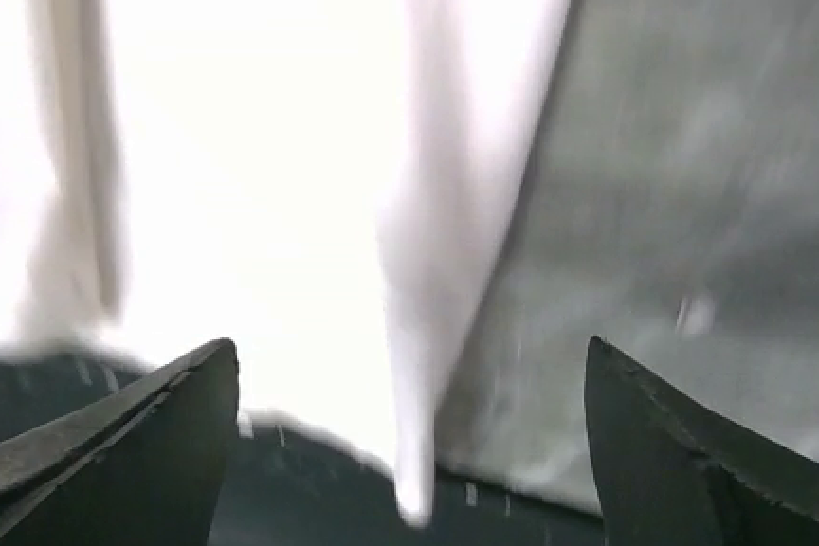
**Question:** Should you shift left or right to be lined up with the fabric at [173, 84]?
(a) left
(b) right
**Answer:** (a) left

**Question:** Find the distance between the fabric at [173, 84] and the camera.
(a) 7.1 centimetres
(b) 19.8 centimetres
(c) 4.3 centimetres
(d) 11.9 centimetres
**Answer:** (b) 19.8 centimetres

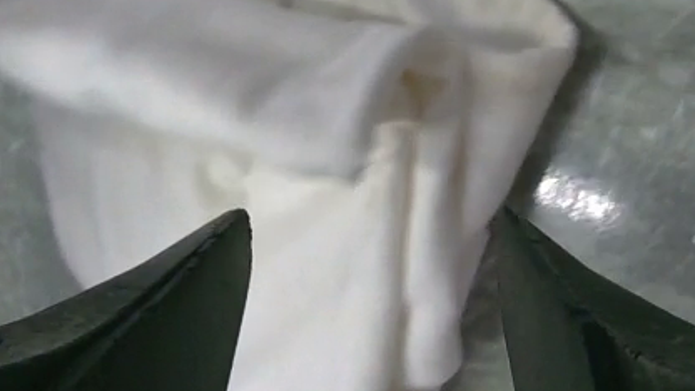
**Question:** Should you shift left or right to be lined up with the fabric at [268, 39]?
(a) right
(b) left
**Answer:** (b) left

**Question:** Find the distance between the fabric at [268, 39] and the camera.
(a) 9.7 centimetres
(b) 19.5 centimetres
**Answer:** (b) 19.5 centimetres

